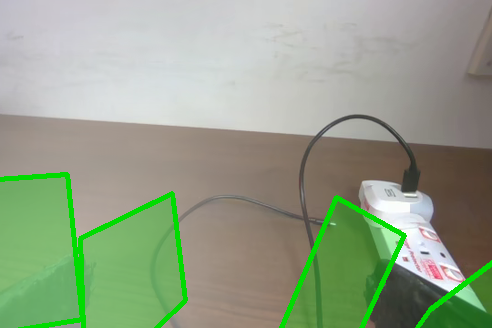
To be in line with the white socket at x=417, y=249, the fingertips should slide 19 cm right.
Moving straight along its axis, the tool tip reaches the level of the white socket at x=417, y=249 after 17 cm.
